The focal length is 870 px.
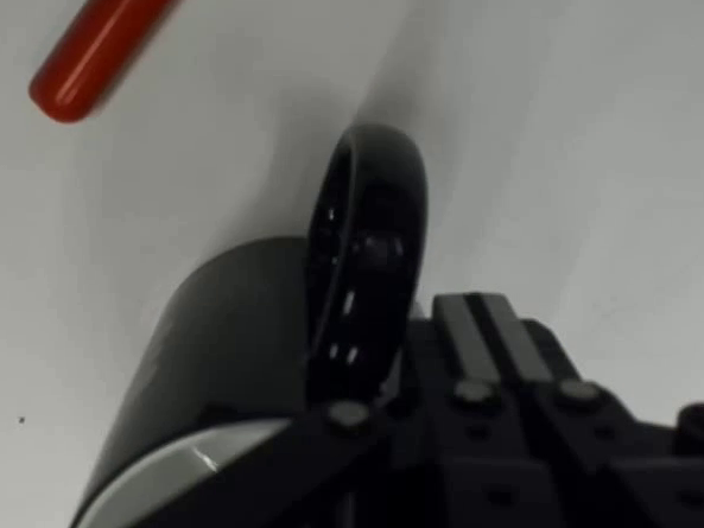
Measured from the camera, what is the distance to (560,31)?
0.22m

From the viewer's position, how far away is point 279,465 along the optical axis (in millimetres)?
109

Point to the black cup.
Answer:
(223, 337)

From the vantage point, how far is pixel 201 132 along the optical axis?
0.748ft

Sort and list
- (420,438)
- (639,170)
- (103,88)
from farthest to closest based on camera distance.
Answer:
(639,170) > (103,88) > (420,438)

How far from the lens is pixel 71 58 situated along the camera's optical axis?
20.9 centimetres

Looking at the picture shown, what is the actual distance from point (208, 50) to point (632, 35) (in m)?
0.11

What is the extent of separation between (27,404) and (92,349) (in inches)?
1.06

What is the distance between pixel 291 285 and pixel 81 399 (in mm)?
83

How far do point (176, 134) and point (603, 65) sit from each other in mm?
112

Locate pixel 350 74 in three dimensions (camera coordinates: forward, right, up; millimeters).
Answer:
(224, 0, 49)

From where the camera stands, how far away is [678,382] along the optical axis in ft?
0.83

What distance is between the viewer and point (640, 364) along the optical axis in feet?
0.83

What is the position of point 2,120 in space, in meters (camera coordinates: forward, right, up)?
(0.226, -0.092, 0.038)

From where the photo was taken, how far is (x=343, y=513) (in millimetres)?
115

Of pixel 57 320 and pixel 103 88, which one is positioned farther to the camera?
pixel 57 320

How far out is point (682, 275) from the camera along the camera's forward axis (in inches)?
9.60

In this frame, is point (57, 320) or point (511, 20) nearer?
point (511, 20)
